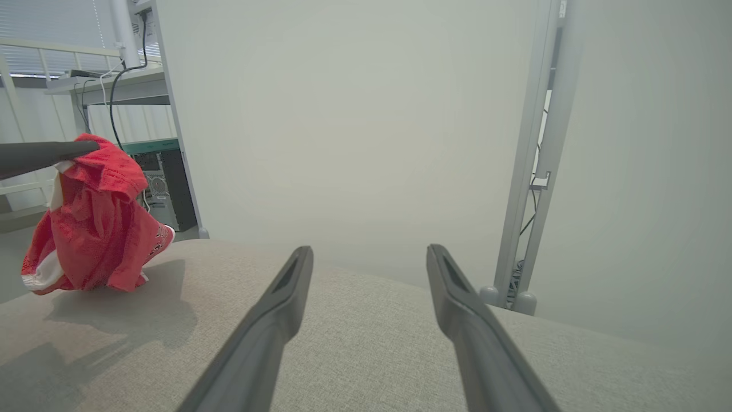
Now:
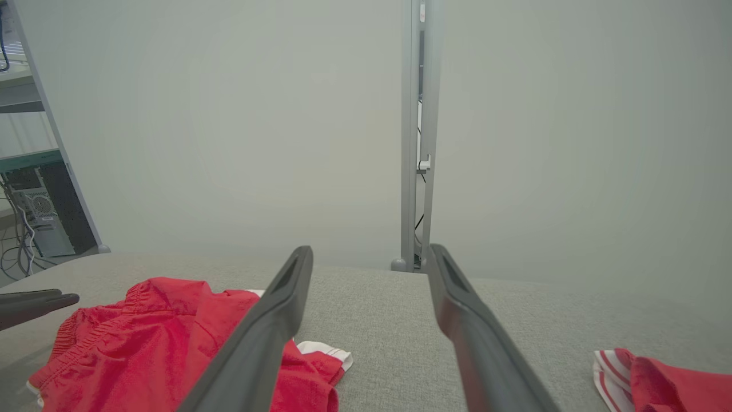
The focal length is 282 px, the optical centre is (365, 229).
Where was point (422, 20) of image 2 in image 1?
[561, 16]
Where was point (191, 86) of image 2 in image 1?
[298, 87]
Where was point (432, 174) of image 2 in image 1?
[550, 193]
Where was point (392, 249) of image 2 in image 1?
[485, 275]
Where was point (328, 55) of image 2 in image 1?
[442, 56]
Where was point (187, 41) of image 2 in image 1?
[300, 42]
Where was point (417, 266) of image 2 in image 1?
[511, 299]
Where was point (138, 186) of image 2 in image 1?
[239, 179]
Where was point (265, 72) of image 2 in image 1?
[372, 74]
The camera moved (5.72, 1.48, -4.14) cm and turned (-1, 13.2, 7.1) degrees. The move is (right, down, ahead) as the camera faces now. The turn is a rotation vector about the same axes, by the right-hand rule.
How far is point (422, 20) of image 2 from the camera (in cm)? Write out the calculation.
Same point in image 1: (561, 16)
Lens distortion: too large to triangulate
Depth by eye ~ 53.8 cm
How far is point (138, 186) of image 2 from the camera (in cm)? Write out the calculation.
Same point in image 1: (239, 179)
Lens distortion: small
With the camera's turn undone = (239, 179) rotated by (1, -13.2, -7.1) degrees = (143, 189)
Shift in x = 143 - 138 = 5 px, too small to triangulate
Depth by eye ~ 78.8 cm
